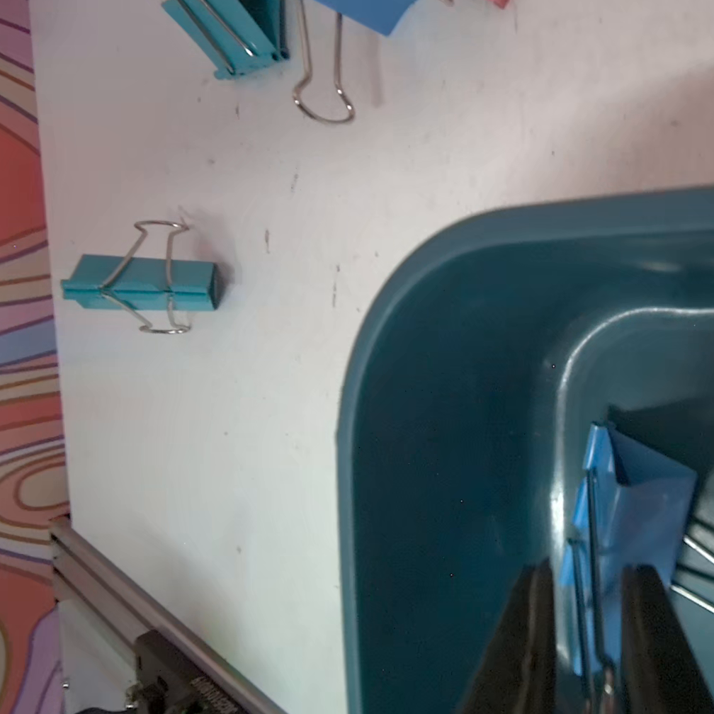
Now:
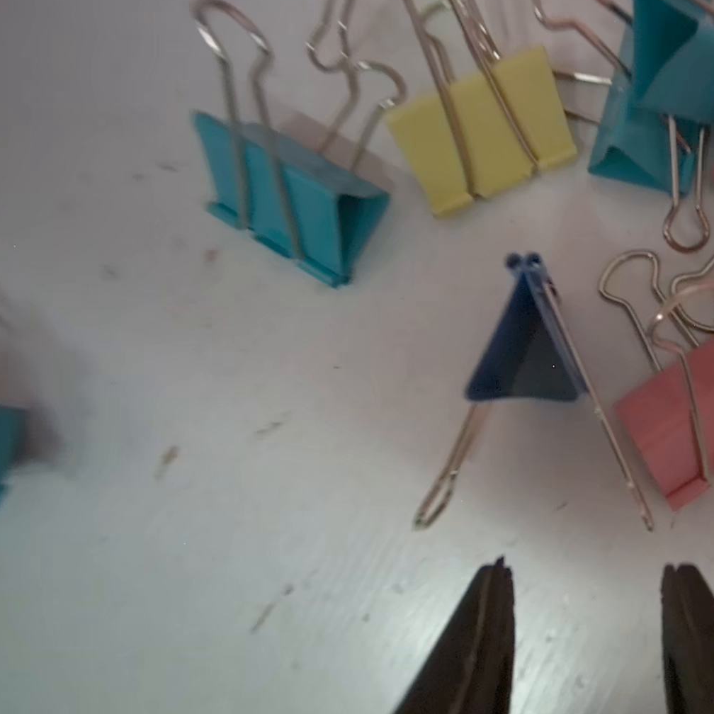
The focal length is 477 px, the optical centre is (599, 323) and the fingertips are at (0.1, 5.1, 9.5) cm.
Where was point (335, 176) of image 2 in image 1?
out of view
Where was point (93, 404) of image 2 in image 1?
[234, 236]
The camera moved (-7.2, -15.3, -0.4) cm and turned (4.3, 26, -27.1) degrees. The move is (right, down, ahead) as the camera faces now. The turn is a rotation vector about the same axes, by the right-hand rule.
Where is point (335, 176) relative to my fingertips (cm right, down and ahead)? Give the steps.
In image 1: out of view, so can't triangulate
Estimated depth ≈ 14.6 cm
Right of the camera ≈ -8.1 cm
Down from the camera ≈ -4.2 cm
Offset = (right, down, depth) − fingertips = (-8.1, -4.2, 14.6) − (0.1, 5.1, 9.5) = (-8.2, -9.3, 5.1) cm
Would the fingertips close on that exact spot? no
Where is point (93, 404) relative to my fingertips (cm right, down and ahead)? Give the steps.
In image 1: (234, 236)
Lens distortion: small
With the camera's turn undone = (234, 236) rotated by (-4.3, -26, 27.1) degrees = (-146, -96)
Shift in y = -96 − 404 = -500 px
Pixels from centre = -96 − 323 = -419 px
Depth = (focal length × move down − pixels from centre × move ahead) / shift = (477 × (-15.3) − (-419) × (-0.4)) / (-500) = (-7298.1 − 167.6) / (-500) = -7465.7 / (-500) = 14.9 cm
Right of the camera = (x − centre x) × depth / focal length = (93 − 599) × 14.9 / 477 = -15.8 cm
Down from the camera = (y − centre y) × depth / focal length = (404 − 323) × 14.9 / 477 = 2.5 cm
Offset = (right, down, depth) − fingertips = (-15.8, 2.5, 14.9) − (0.1, 5.1, 9.5) = (-15.9, -2.6, 5.4) cm
Would the fingertips close on that exact spot? no
